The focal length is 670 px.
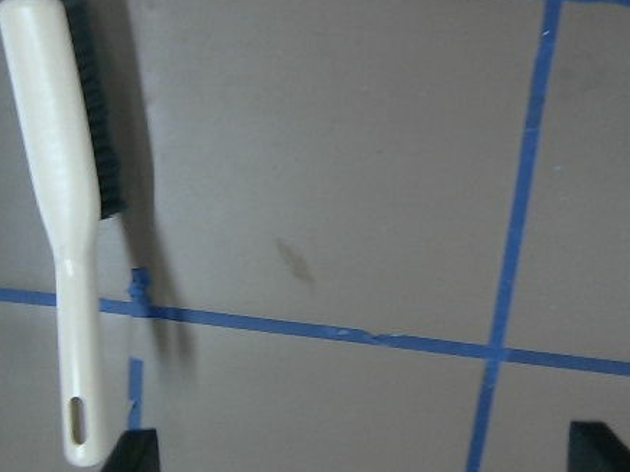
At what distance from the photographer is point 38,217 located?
429 mm

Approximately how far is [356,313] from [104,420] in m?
0.166

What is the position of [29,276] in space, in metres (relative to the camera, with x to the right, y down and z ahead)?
(-0.187, 0.026, 0.442)

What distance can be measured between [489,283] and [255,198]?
156mm

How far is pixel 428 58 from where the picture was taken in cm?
38.3

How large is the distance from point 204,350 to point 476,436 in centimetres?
19.1

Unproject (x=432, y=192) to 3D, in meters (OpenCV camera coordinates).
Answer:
(0.072, -0.026, 0.408)

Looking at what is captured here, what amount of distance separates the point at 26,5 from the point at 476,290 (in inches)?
12.18

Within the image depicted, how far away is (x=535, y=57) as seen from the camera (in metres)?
0.380

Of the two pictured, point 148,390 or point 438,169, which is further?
point 148,390

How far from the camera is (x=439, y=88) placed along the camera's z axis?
0.388 meters

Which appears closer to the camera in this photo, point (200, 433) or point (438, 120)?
point (438, 120)

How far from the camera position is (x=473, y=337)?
436 millimetres

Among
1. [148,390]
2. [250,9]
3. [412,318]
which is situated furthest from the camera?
[148,390]

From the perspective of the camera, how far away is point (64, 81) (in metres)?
0.365

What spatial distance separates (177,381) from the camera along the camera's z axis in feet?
1.507

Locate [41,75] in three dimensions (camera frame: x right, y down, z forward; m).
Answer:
(-0.149, -0.087, 0.359)

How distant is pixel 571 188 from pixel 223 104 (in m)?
0.214

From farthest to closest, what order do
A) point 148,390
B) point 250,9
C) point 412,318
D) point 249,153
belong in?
point 148,390 > point 412,318 > point 249,153 > point 250,9

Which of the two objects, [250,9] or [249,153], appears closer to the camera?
[250,9]

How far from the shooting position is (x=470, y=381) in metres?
0.446

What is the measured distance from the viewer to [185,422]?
46.9 cm

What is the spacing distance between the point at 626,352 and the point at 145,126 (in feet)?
1.097
